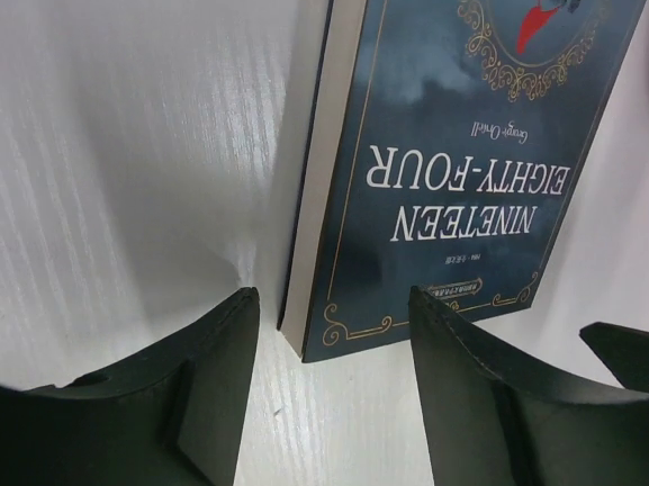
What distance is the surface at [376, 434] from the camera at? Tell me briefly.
That's 23.3 centimeters.
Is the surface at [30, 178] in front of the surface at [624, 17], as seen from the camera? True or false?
True.
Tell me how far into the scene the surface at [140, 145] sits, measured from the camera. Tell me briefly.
It's about 11.9 centimeters away.
